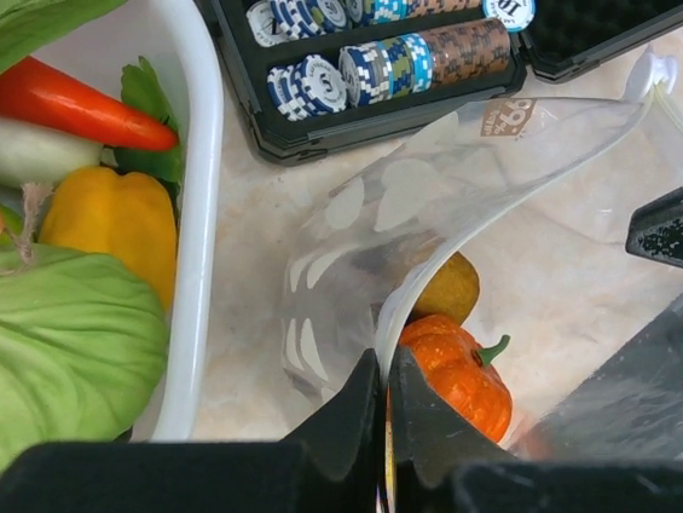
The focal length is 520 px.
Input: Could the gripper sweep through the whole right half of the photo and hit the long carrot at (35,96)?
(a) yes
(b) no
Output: (b) no
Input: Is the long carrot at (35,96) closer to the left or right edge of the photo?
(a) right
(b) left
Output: (b) left
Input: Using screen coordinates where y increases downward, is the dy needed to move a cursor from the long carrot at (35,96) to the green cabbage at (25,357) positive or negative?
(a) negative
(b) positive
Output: (b) positive
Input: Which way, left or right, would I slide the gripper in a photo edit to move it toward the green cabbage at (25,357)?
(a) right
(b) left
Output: (b) left
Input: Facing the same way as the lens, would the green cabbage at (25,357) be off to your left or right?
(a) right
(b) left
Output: (b) left
